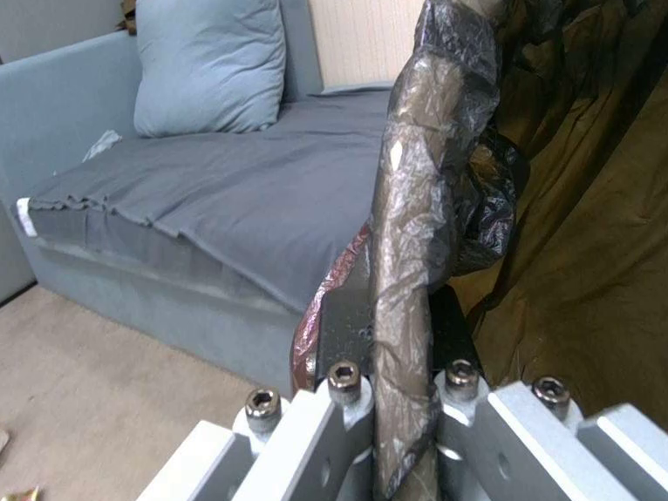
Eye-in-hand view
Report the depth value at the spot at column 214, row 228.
71.1 centimetres, roughly.

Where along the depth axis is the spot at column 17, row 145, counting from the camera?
Around 126.9 centimetres.

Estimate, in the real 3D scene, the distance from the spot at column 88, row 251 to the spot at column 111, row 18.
Close to 90.4 centimetres.

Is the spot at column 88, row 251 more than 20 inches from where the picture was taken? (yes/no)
yes

